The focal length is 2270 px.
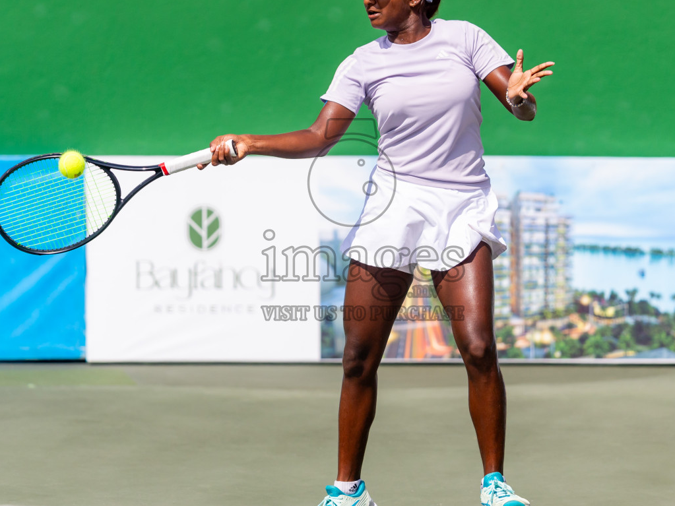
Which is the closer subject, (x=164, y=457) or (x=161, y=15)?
(x=164, y=457)

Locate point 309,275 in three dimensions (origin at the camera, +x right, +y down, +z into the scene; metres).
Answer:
(-0.18, 0.15, 14.83)

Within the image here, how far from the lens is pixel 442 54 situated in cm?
708

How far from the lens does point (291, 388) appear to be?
43.2 feet

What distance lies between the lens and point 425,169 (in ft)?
23.1

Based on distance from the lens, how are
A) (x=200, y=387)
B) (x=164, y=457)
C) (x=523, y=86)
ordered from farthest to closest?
(x=200, y=387) > (x=164, y=457) > (x=523, y=86)

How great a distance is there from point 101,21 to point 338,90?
8.78 metres

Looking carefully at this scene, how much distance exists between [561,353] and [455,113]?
8.05 m

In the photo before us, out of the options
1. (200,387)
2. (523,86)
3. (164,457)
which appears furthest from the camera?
(200,387)

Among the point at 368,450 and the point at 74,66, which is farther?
the point at 74,66

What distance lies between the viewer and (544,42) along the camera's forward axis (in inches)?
624

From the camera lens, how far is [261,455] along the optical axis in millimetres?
9846

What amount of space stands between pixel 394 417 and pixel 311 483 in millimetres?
2719

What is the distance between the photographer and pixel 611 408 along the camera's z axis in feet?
39.7

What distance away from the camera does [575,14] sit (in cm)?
1580

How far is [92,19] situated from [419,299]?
10.5 ft

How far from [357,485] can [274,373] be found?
7100 millimetres

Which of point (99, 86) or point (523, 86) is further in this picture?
point (99, 86)

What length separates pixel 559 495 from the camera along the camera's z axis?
8.54m

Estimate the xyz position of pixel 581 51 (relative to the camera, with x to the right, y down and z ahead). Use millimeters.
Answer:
(1705, -1410, 15838)

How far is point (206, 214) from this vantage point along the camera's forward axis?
14.8 metres

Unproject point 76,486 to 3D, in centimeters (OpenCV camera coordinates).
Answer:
(-99, 89, 866)

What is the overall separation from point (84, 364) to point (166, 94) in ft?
7.01
